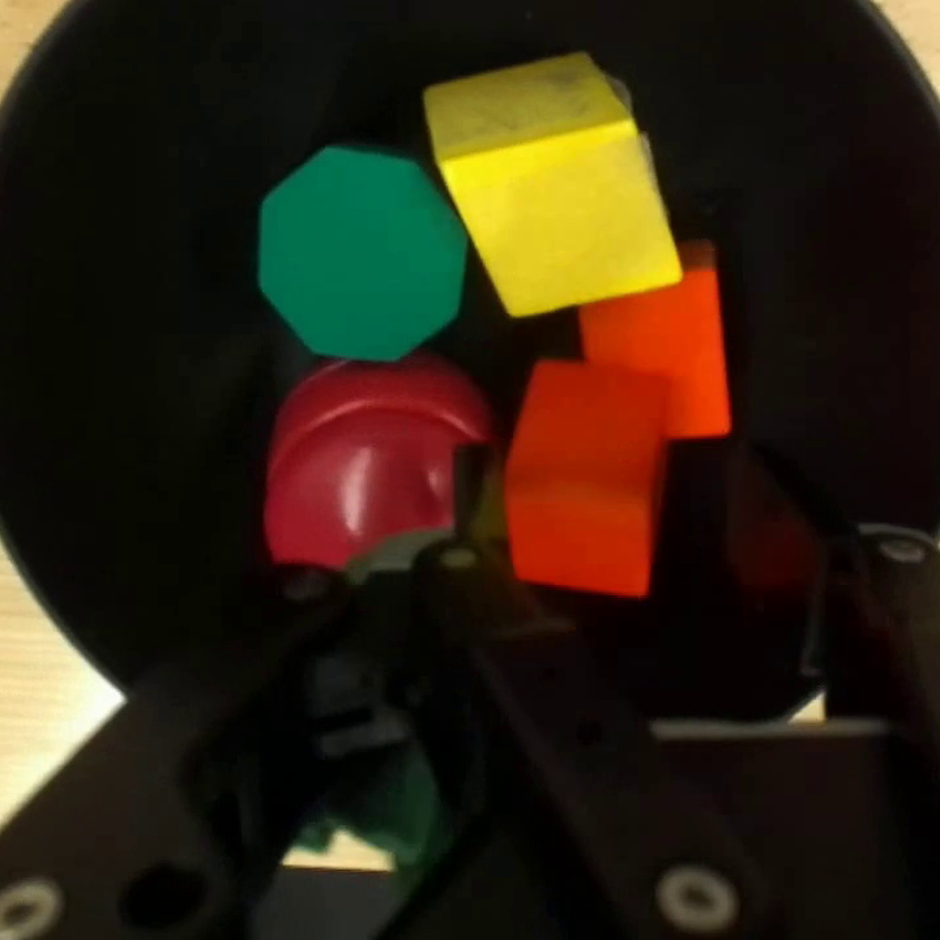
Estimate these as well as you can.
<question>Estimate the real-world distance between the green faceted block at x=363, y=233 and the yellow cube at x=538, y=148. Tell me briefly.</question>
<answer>Close to 1.4 inches.</answer>
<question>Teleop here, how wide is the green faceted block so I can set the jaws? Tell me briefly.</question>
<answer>Maybe 1.4 inches.</answer>
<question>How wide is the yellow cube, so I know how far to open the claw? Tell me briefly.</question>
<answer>Something like 1.3 inches.</answer>
